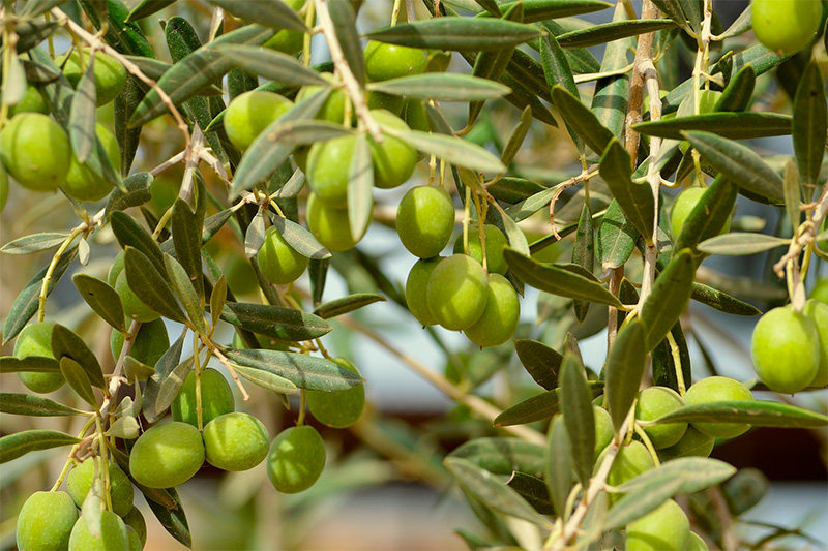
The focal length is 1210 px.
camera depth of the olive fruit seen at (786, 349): 13.0 inches
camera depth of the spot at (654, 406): 14.0 inches
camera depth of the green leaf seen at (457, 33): 13.5 inches
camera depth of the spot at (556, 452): 12.4 inches
